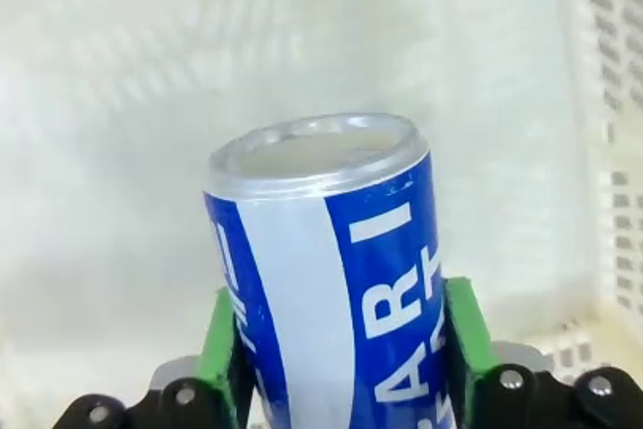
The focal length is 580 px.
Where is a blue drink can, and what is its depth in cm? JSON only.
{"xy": [321, 208], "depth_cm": 10.4}
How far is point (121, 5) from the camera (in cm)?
25.7
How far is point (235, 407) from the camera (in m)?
0.110
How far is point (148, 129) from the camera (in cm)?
27.3
